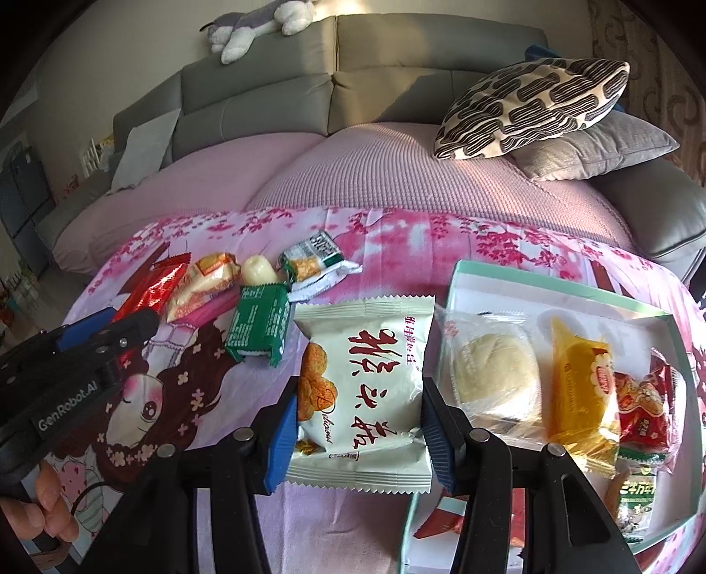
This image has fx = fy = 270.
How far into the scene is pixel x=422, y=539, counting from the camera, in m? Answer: 0.114 meters or so.
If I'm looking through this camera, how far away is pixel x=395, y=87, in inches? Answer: Approximately 24.1 inches.
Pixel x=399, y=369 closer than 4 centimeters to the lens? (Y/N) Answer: N
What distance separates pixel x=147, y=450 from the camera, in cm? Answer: It's roughly 15.6 centimeters from the lens.
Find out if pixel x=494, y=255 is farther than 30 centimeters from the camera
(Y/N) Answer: N
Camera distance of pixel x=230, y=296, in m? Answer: 0.257 meters from the camera.
